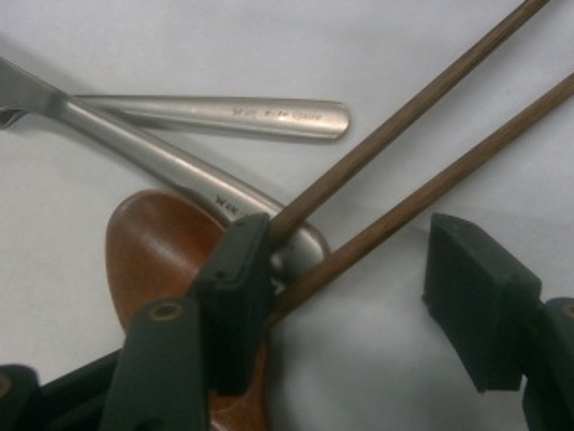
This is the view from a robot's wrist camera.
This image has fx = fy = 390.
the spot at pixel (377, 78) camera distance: 0.12 metres
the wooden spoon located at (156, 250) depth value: 0.11 metres
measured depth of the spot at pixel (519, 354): 0.07 metres
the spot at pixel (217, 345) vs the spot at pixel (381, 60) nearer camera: the spot at pixel (217, 345)
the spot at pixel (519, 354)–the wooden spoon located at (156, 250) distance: 0.09 metres
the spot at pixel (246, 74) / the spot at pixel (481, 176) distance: 0.08 metres
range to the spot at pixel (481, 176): 0.11 metres
